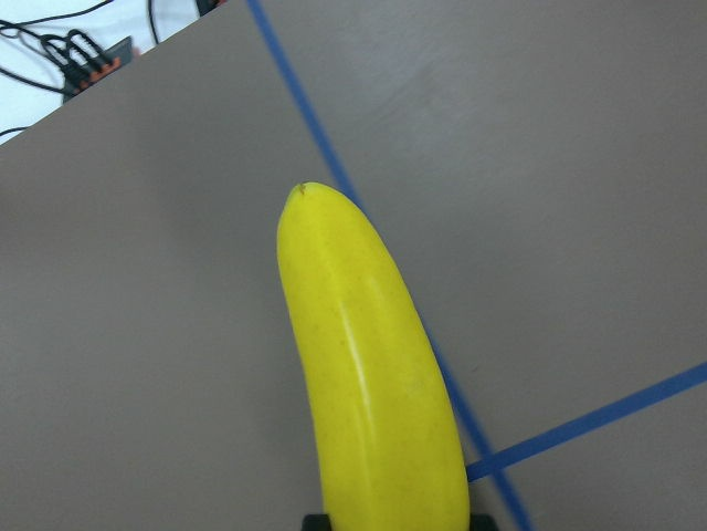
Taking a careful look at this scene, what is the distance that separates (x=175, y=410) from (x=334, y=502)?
27.1 cm

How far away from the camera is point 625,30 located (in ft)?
1.122

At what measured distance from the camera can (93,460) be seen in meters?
0.402

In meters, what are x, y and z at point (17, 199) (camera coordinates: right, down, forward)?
(-0.299, -0.057, 0.450)

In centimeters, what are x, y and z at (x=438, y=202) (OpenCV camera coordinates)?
(5.9, -4.3, 35.9)

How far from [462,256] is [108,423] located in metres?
0.303

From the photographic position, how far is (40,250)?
43.8cm

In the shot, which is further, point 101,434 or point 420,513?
point 101,434

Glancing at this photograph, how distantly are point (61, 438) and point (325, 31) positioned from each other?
387 mm

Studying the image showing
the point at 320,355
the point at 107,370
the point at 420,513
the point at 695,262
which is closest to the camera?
the point at 420,513

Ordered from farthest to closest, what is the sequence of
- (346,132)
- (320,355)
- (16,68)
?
(16,68) > (346,132) > (320,355)

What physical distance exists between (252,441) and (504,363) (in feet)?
0.616

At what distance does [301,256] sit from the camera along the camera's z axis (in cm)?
18.5

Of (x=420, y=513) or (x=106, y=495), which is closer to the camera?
(x=420, y=513)

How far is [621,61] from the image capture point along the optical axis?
34.0cm

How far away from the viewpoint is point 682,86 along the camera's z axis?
0.329 m

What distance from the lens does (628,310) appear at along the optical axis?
32.1cm

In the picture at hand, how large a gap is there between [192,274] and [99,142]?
0.490ft

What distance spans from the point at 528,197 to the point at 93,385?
36.3 cm

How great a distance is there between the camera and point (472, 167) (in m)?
0.356

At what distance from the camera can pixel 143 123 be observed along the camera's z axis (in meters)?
0.427

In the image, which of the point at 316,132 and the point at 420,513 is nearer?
the point at 420,513

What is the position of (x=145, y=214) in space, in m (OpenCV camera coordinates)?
(-0.171, -0.041, 0.416)
